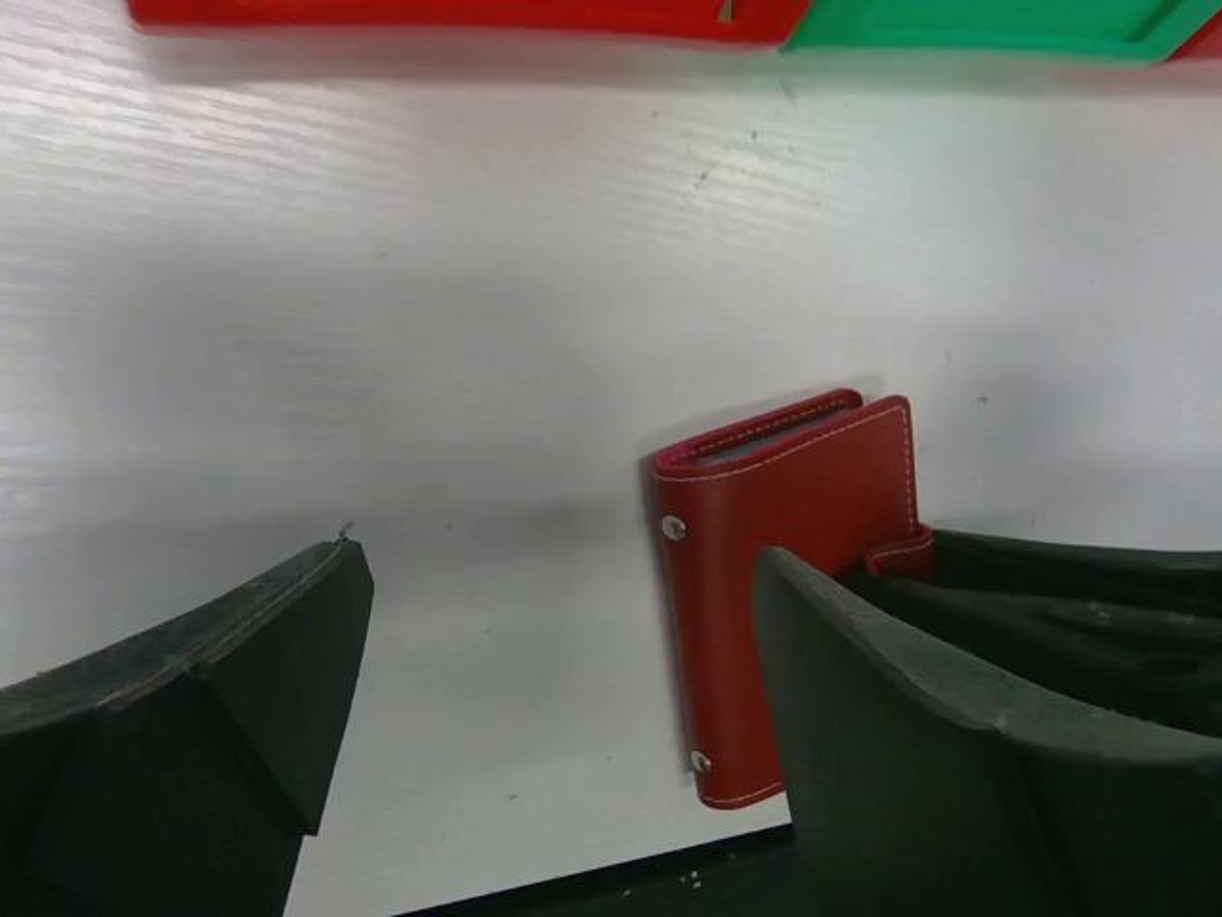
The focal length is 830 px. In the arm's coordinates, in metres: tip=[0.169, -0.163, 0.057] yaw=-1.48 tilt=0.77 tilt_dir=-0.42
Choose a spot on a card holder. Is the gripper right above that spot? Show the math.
Card holder: pixel (793, 482)
Spot straight below the gripper: (472, 492)
Offset right in the image ≈ 0.082 m
Offset up in the image ≈ -0.002 m
Image right, in the arm's axes = (cos(yaw), sin(yaw)) = (cos(-1.48), sin(-1.48)) = (0.091, -0.996)
Image up, in the arm's axes = (-sin(yaw), cos(yaw)) = (0.996, 0.091)
Move = offset right · image right + offset up · image up = 0.082 · (0.091, -0.996) + (-0.002) · (0.996, 0.091) = (0.005, -0.082) m
New position = tip + move = (0.169, -0.163) + (0.005, -0.082) = (0.174, -0.245) m
Distance to move = √(0.005² + (-0.082)²) = 0.082 m
Lined up (within 0.02 m)? 0.082 ≥ 0.02, so no
